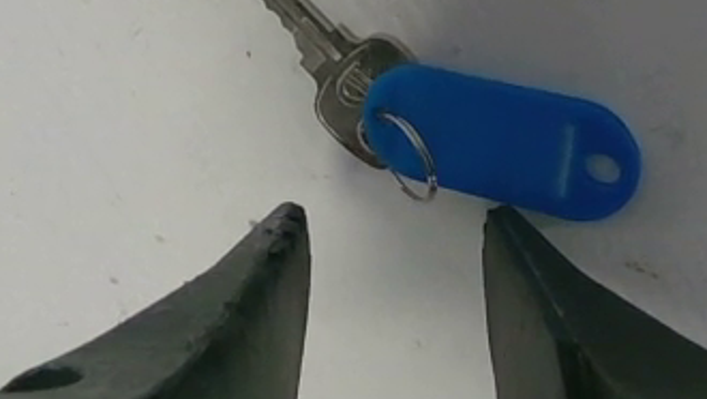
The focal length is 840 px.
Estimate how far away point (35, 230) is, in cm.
22.9
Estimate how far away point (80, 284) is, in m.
0.229
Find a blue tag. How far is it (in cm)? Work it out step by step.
Location: (538, 151)
Endpoints: (365, 106), (639, 175)
Size in pixels = √((639 - 365)² + (175 - 106)²) = 283 px
Physical size ≈ 4.8 cm
Distance from the camera = focal length · physical size / size in pixels = 840 · 4.8 / 283 = 14.2 cm
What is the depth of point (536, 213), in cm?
14.6
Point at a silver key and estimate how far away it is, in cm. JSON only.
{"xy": [343, 61], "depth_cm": 15.0}
